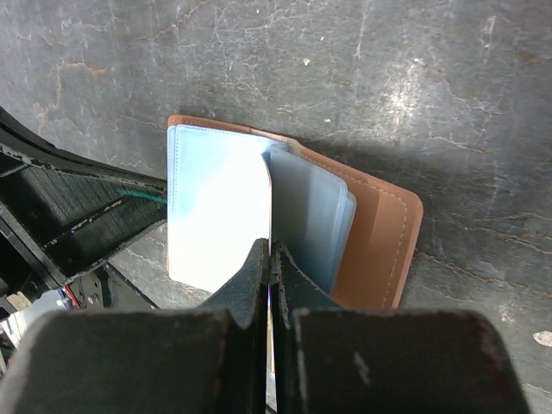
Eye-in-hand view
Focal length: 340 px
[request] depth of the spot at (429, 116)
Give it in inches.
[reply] 4.7in
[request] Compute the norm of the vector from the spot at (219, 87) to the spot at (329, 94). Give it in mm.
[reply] 65mm
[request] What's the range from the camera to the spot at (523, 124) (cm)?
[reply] 10.3cm
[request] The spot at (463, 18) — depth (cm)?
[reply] 10.5cm
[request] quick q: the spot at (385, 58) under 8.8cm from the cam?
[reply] nope
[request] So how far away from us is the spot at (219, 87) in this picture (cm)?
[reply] 17.6cm
